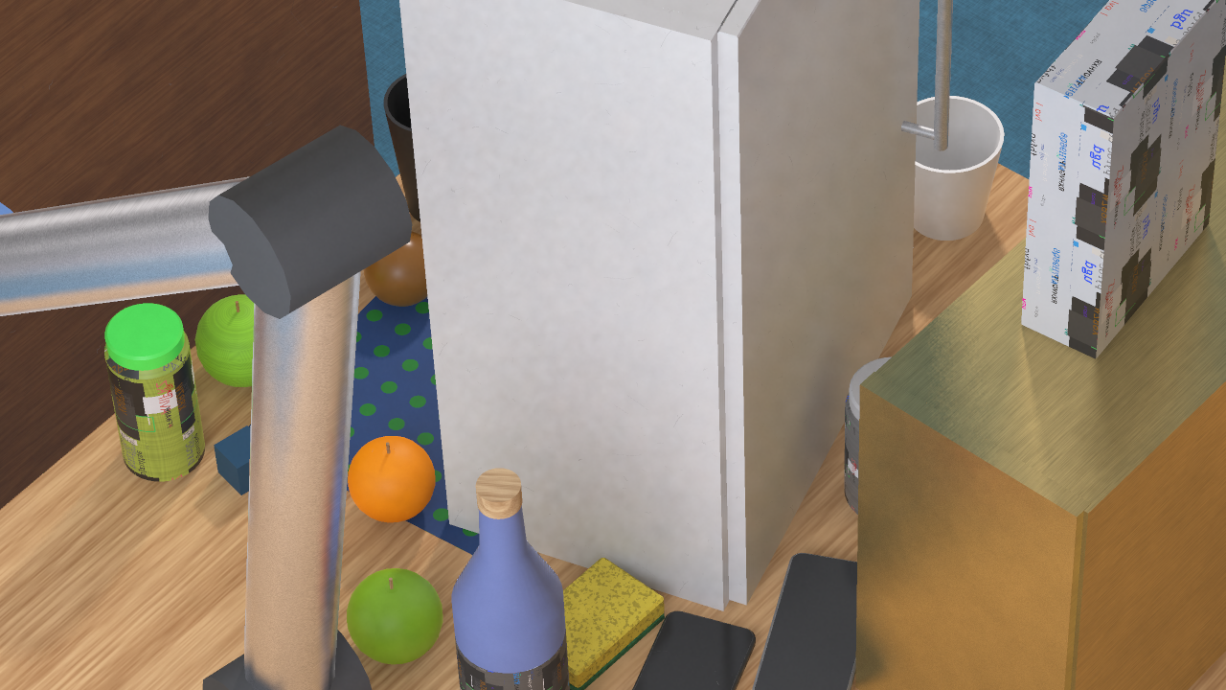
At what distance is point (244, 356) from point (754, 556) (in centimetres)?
43.3

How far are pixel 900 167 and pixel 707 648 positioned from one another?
1.288 ft

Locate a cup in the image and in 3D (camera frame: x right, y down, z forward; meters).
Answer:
(956, 170), at (0.266, -0.135, 3.255)

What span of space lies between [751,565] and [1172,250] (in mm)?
419

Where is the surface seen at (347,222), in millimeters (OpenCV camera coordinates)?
(-151, -70, 2396)

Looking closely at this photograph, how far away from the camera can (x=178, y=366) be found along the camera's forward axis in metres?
3.098

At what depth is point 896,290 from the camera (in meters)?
3.230

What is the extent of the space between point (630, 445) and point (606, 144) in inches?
11.66

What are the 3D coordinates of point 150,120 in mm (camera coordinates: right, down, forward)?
(-409, -199, 3720)

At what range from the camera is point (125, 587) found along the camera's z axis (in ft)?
10.209

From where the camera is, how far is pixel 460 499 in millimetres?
3115

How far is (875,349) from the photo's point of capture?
322.3 cm

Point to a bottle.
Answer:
[508,601]

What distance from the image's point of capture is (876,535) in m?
2.884

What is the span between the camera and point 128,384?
3.097 metres

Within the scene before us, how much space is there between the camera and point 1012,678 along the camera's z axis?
113.07 inches

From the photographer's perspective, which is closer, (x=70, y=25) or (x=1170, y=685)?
(x=1170, y=685)

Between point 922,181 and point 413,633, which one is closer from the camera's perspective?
point 413,633
